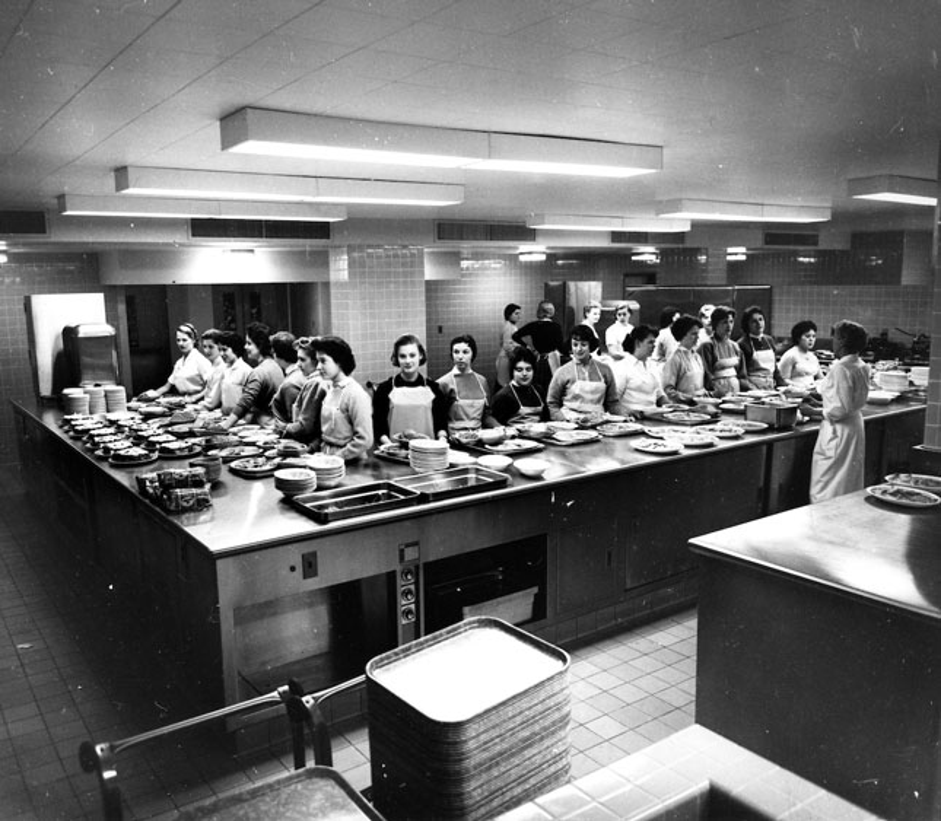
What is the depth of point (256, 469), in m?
4.941
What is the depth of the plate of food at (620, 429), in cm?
603.1
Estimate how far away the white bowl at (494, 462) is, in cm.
480.1
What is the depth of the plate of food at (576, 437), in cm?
574.6
